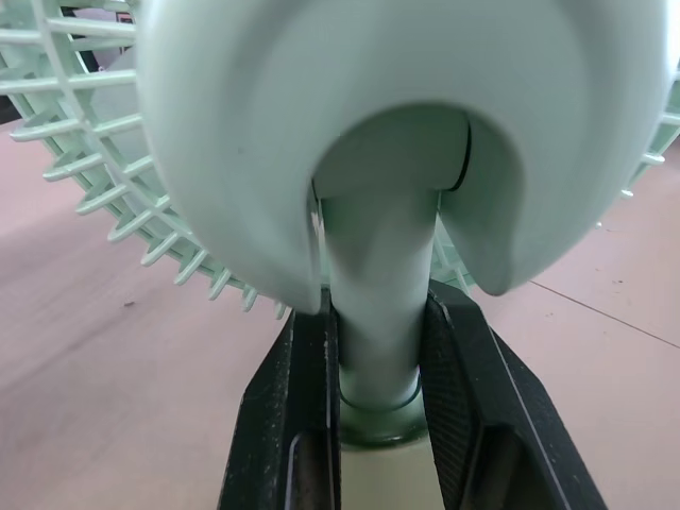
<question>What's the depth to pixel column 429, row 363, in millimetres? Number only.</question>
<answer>76</answer>
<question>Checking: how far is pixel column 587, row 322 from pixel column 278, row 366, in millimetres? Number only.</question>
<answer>223</answer>
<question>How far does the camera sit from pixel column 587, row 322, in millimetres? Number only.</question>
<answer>230</answer>
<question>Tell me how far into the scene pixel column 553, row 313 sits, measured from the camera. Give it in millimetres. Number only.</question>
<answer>237</answer>
